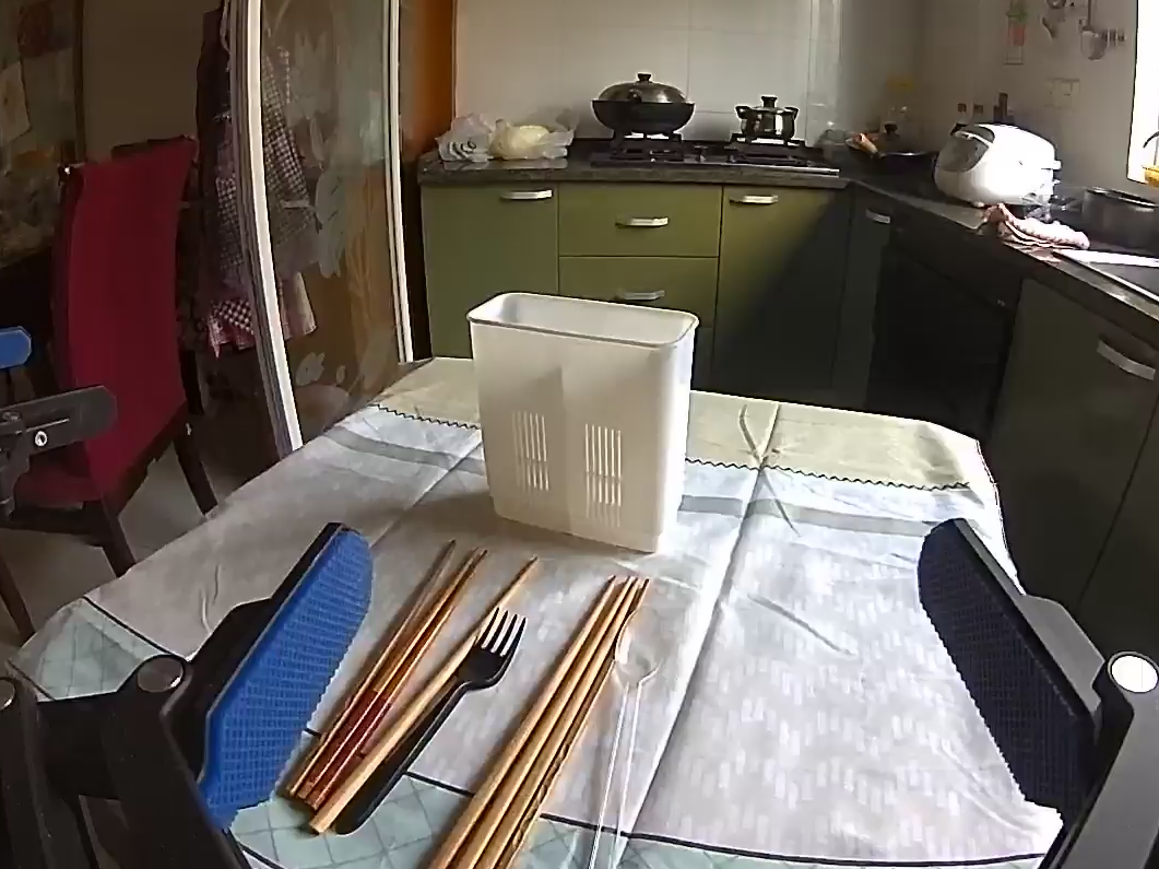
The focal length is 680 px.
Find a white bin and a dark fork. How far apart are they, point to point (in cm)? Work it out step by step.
White bin: at (584, 388), depth ≈ 41.9 cm
Dark fork: at (487, 659), depth ≈ 35.2 cm
Difference across the image ≈ 16.3 cm
Depth difference = 41.9 - 35.2 = 6.7 cm
Straight-line distance = sqrt(difference across the image^2 + depth difference^2) = sqrt(16.3^2 + 6.7^2) = 17.6 cm
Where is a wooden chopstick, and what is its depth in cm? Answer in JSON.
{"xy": [414, 708], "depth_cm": 31.4}
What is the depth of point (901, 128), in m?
2.180
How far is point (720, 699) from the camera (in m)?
0.333
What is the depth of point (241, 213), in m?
0.890
